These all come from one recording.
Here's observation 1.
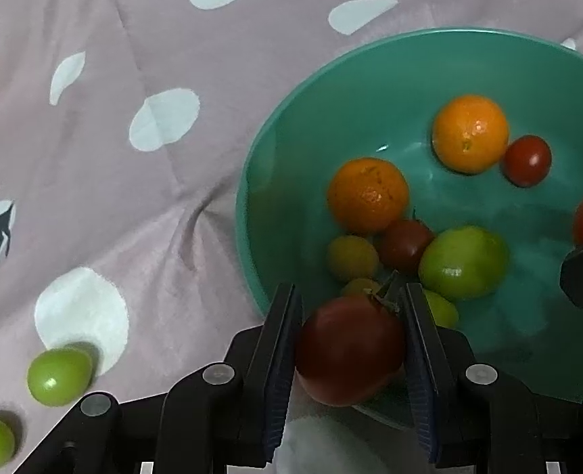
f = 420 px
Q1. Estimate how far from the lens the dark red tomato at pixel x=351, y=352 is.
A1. 9.8 cm.

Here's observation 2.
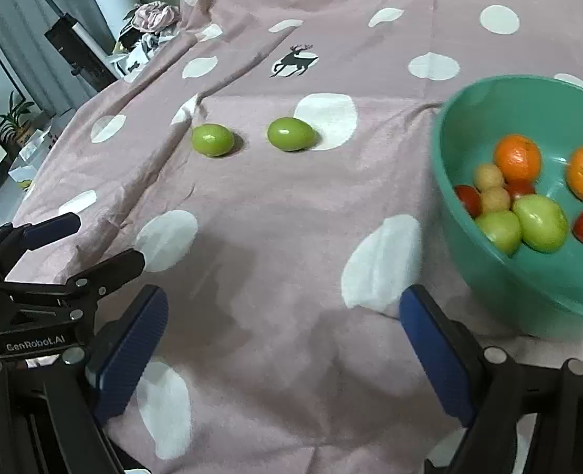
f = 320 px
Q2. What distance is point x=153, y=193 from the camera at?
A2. 32.0 cm.

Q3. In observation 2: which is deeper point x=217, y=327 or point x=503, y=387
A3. Point x=217, y=327.

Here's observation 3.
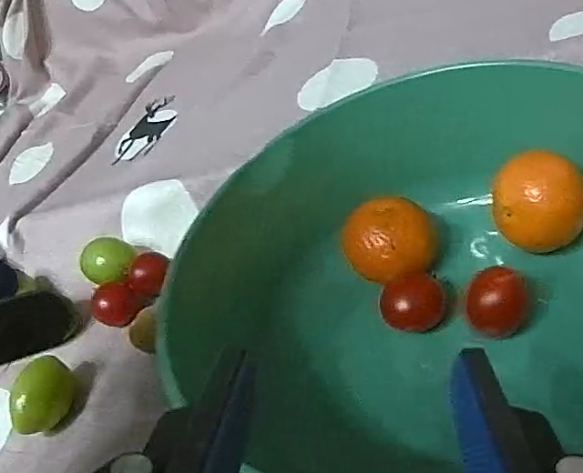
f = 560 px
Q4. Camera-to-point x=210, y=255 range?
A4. 23.4 cm.

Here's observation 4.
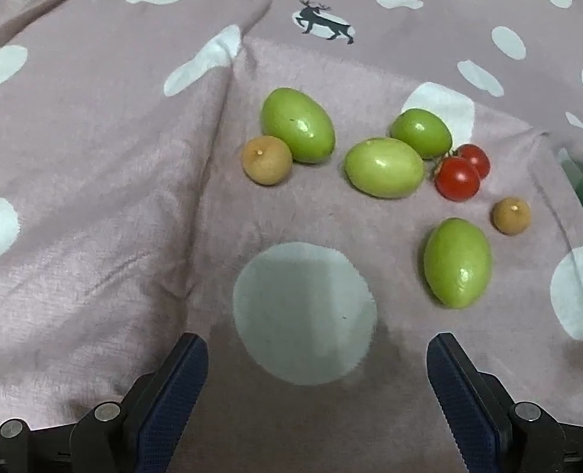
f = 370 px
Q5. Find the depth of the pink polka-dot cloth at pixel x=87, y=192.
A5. 16.3 cm.

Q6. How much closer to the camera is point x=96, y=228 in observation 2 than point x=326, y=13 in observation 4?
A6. 8.0 cm.

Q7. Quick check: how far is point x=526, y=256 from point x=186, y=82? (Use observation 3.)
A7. 42.9 cm.

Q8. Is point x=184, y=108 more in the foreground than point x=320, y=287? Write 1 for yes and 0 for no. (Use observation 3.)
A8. 0

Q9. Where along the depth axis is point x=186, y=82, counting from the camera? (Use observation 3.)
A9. 57.0 cm.

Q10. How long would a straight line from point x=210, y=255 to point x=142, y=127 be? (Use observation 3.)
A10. 34.2 cm.

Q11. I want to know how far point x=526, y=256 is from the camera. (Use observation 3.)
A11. 24.5 cm.

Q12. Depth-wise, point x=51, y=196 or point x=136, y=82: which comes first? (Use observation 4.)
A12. Point x=51, y=196.

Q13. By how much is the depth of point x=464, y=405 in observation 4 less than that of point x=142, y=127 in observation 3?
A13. 45.7 cm.

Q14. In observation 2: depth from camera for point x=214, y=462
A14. 15.8 cm.

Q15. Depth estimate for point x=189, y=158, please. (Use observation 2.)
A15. 34.7 cm.

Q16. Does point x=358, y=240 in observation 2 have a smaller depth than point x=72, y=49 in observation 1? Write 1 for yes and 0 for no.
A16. 1

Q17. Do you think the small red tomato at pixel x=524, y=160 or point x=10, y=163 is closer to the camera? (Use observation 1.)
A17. The small red tomato at pixel x=524, y=160.

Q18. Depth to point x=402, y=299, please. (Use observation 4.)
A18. 17.6 cm.

